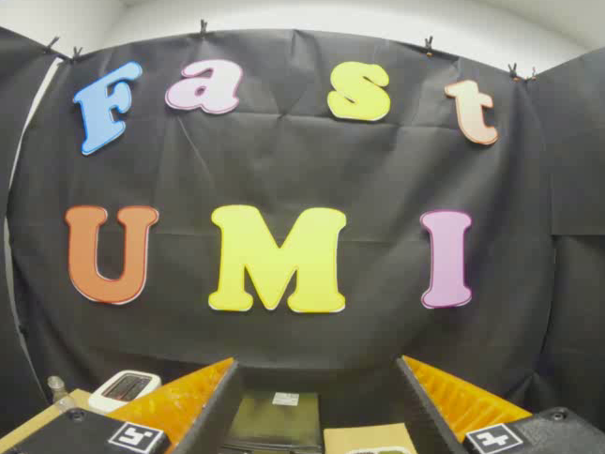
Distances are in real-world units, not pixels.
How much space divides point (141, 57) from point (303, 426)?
1270 millimetres

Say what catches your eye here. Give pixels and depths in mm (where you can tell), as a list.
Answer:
- small bottle (57, 388)
- white appliance (125, 388): 501 mm
- black toaster oven (272, 447): 335 mm

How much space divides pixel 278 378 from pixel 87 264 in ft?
2.098

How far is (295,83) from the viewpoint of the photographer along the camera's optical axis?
31.36 inches

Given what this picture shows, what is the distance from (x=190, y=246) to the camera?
2.434ft

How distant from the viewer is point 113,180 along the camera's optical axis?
0.742m

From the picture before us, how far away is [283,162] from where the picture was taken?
2.584 ft

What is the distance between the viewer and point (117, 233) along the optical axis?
722mm

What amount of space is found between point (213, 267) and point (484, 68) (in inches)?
47.14

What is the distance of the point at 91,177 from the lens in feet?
2.404

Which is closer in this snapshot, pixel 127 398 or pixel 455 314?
pixel 127 398

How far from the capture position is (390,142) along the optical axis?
798 mm

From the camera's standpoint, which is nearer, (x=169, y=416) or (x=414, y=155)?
(x=169, y=416)

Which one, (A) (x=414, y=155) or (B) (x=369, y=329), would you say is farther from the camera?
(A) (x=414, y=155)

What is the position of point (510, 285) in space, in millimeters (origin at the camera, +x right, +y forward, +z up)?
(625, 734, -194)

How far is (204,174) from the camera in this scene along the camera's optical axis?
773 millimetres

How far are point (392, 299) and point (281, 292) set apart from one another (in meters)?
0.285

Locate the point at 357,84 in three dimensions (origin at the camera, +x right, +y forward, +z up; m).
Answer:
(0.156, 0.799, 0.492)
